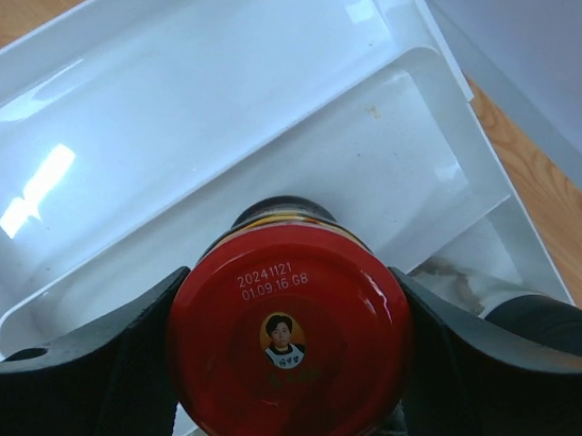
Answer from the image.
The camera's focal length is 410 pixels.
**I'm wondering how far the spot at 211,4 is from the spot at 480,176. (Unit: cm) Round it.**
19 cm

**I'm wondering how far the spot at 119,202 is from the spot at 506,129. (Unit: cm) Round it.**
25 cm

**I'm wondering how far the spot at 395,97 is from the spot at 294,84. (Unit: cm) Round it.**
6 cm

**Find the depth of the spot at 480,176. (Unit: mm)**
250 mm

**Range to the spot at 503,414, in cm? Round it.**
6 cm

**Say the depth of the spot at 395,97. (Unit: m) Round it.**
0.25 m

